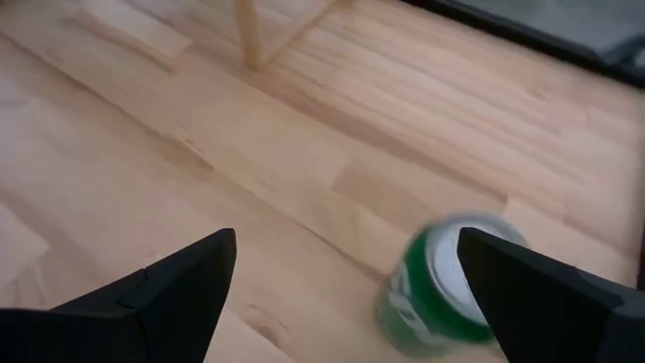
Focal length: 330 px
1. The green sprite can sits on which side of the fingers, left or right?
Right
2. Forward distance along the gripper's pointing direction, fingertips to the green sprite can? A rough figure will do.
31 millimetres
